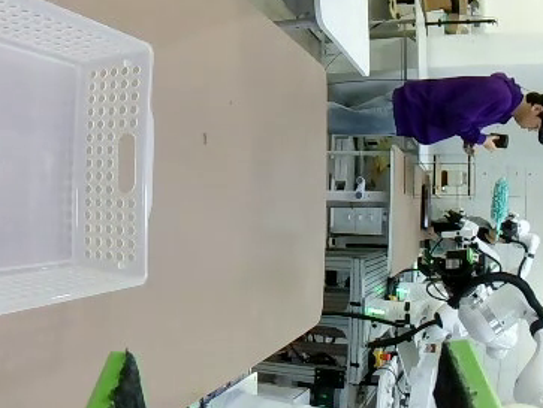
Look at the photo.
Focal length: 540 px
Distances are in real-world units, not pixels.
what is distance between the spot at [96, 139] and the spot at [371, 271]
Around 2161 mm.

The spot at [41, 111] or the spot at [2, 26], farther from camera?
The spot at [41, 111].

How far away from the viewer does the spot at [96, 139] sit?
Around 471 mm.

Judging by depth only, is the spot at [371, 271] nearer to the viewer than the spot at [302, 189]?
No.

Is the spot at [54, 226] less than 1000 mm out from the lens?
Yes.

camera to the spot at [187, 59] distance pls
Around 651 mm.

